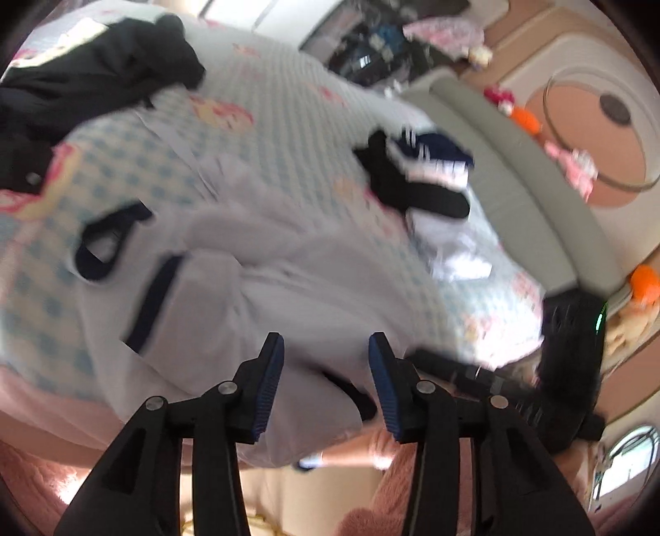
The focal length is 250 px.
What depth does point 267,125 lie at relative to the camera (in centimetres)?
39.3

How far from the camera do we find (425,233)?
0.486 m

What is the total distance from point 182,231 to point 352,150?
0.521 meters

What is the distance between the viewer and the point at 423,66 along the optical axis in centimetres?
161.6

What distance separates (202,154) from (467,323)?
0.511 metres

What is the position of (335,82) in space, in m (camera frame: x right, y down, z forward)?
(0.049, -0.847, 0.896)

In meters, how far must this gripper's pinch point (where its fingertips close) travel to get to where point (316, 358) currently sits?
0.028

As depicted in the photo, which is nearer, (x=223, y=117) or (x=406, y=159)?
(x=223, y=117)

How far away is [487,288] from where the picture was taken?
0.480 metres

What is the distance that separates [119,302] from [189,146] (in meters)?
0.215

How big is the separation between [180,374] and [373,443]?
1.545 feet

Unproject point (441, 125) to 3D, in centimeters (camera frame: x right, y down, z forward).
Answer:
(58.1, -72.8, 100.2)

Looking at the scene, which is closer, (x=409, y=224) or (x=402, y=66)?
(x=409, y=224)

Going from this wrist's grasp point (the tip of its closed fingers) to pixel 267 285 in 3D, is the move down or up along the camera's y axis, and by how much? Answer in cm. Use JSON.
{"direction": "up", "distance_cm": 2.7}

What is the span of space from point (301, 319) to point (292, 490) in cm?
67.9

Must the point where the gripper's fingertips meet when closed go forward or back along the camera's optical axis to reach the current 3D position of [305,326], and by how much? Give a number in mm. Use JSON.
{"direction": "forward", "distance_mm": 28}

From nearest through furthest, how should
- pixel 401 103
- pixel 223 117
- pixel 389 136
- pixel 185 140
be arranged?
pixel 185 140, pixel 223 117, pixel 389 136, pixel 401 103

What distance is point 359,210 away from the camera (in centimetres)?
42.0

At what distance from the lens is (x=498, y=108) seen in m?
0.829

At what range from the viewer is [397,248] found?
1.392 feet

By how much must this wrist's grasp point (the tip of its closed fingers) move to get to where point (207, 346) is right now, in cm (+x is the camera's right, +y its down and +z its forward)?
(-7.1, 1.0, 1.0)

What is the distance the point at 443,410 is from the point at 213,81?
0.609 m

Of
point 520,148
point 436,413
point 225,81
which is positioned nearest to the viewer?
point 436,413

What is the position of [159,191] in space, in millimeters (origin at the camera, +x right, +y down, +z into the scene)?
(-154, -77, 194)

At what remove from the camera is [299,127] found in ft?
1.523

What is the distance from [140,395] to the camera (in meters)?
0.115

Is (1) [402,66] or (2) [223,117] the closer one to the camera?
(2) [223,117]
